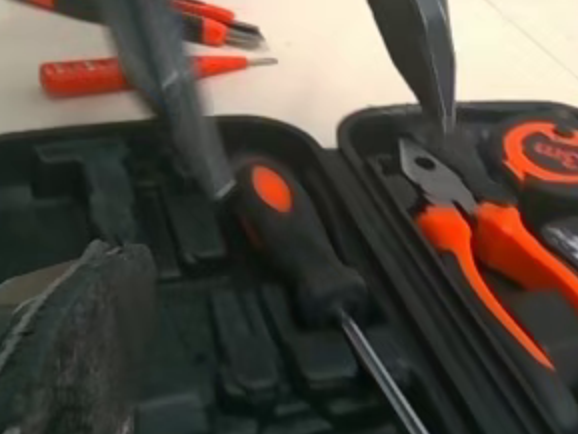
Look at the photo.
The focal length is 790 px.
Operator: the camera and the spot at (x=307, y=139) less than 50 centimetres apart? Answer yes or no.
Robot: Yes.
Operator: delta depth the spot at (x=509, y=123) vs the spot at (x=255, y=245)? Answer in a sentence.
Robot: Along the optical axis, the spot at (x=509, y=123) is offset behind the spot at (x=255, y=245) by 6.6 centimetres.
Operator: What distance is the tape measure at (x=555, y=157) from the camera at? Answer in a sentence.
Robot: The tape measure at (x=555, y=157) sits 33.0 centimetres from the camera.
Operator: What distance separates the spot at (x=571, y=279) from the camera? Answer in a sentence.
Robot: The estimated depth of the spot at (x=571, y=279) from the camera is 27.0 centimetres.
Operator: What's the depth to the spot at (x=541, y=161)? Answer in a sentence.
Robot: The depth of the spot at (x=541, y=161) is 32.7 centimetres.
